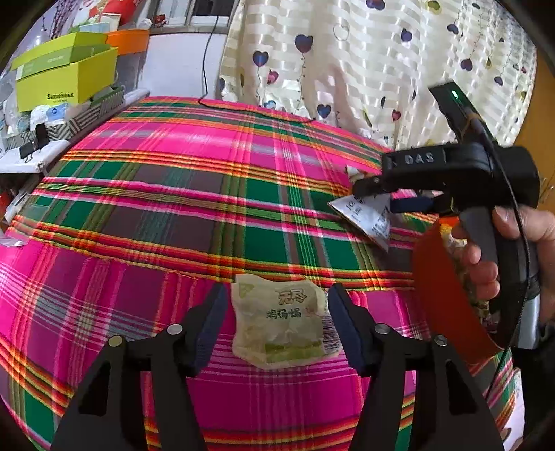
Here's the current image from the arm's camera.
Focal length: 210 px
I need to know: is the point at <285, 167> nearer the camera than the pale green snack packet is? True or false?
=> False.
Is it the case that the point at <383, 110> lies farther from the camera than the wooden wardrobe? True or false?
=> Not in view.
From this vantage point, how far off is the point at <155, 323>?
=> 115 millimetres.
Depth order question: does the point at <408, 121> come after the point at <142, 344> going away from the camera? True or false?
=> True.
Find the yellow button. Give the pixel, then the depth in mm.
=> No yellow button in this image.
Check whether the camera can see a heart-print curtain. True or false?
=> True.
